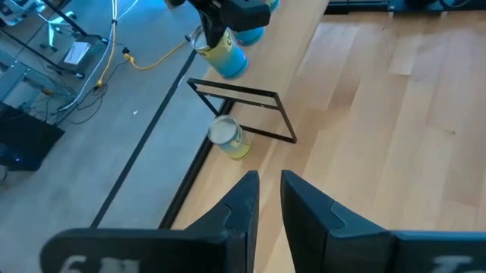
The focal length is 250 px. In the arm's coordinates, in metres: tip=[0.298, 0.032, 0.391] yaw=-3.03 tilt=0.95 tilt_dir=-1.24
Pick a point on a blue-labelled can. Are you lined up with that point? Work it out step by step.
Blue-labelled can: at (226, 58)
Where the gripper would land if lowered vertically: (319, 265)
Gap right in the image ≈ -0.101 m
Gap up in the image ≈ 0.326 m
Image right, in the arm's axes = (cos(yaw), sin(yaw)) = (cos(-3.03), sin(-3.03)) = (-0.994, -0.111)
Image up, in the arm's axes = (-sin(yaw), cos(yaw)) = (0.111, -0.994)
Move = gap right × image right + gap up × image up = -0.101 × (-0.994, -0.111) + 0.326 × (0.111, -0.994) = (0.137, -0.313) m
New position = tip + move = (0.298, 0.032) + (0.137, -0.313) = (0.435, -0.281) m
Length of the move = √(0.137² + (-0.313)²) = 0.342 m
Lined up (within 0.02 m)? 0.342 ≥ 0.02, so no
